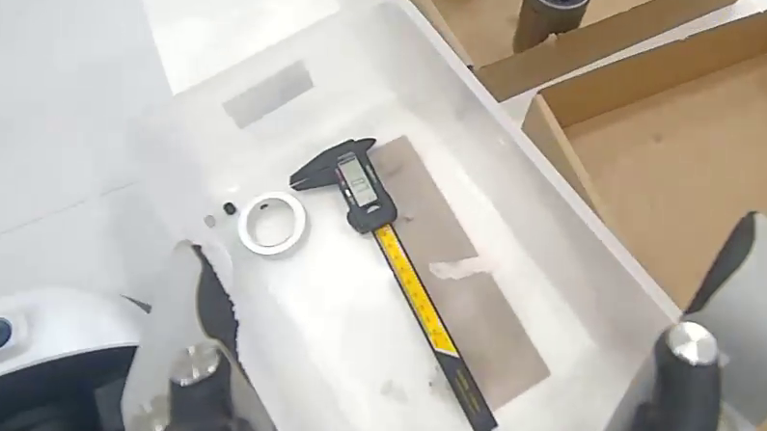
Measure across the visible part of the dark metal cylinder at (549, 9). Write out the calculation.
Physical size: about 4.6 cm
Opposite edges: (522, 3), (581, 17)
Size in the image = sqrt((581 - 522)^2 + (17 - 3)^2) = 61 px
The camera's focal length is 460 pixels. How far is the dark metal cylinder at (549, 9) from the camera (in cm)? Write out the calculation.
Distance from the camera = focal length * physical size / size in the image = 460 * 4.6 / 61 = 34.7 cm
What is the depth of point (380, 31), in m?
0.326
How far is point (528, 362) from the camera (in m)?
0.320
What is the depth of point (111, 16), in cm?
128.2
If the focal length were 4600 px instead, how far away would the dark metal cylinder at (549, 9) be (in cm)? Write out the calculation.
Distance from the camera = focal length * physical size / size in the image = 4600 * 4.6 / 61 = 346.9 cm
